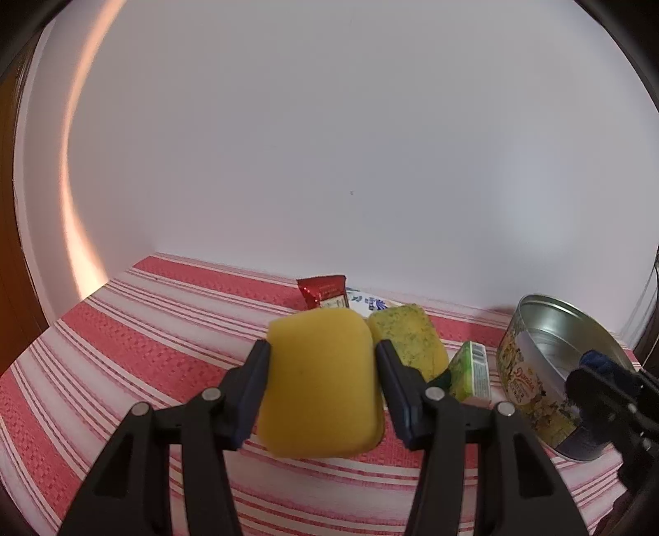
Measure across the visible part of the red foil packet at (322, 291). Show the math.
Actual size ~ 5.0 cm
Edge pixels: (301, 292), (347, 291)
Size in the image = sqrt((347 - 301)**2 + (292 - 291)**2) = 46 px
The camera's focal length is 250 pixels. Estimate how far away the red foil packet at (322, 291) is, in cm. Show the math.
Distance = focal length * actual size / size in the image = 250 * 5.0 / 46 = 27.2 cm
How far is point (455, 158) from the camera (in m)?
0.279
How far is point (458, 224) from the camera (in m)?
0.322
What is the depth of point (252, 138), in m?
0.306
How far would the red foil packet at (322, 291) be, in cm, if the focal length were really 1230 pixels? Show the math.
Distance = focal length * actual size / size in the image = 1230 * 5.0 / 46 = 133.7 cm
